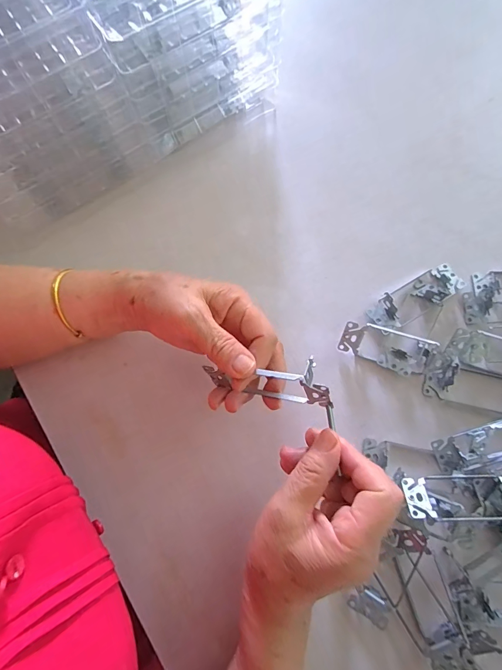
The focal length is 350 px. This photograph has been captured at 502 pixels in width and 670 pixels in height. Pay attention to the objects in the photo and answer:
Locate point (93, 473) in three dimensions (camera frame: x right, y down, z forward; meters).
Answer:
(-0.152, 0.133, 0.340)

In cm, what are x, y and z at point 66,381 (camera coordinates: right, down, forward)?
(-18.8, 4.8, 35.8)

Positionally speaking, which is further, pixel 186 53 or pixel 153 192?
pixel 153 192

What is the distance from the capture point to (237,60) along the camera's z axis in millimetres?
373

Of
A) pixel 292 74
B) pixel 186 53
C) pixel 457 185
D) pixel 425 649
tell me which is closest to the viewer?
pixel 425 649

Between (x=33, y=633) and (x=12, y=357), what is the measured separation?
230 mm

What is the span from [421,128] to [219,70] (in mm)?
245

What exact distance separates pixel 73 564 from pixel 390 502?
209 mm

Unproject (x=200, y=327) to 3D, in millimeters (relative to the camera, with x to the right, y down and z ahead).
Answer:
(-38, -6, 266)

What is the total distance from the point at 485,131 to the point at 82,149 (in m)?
0.454

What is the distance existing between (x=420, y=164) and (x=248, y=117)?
0.212m

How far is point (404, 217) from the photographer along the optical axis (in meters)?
0.394

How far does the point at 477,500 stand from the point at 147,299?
34.7 centimetres

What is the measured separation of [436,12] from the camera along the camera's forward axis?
1.524 feet

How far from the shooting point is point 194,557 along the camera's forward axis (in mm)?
316

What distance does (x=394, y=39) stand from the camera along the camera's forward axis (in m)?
0.460

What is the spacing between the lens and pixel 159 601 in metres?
0.315

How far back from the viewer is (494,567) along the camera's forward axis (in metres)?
0.310

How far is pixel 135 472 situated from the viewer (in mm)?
338

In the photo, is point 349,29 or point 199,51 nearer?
point 199,51

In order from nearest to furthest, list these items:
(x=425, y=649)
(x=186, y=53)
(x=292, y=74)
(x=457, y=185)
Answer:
(x=425, y=649)
(x=186, y=53)
(x=457, y=185)
(x=292, y=74)

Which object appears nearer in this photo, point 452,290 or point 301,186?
point 452,290

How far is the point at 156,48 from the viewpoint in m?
0.320
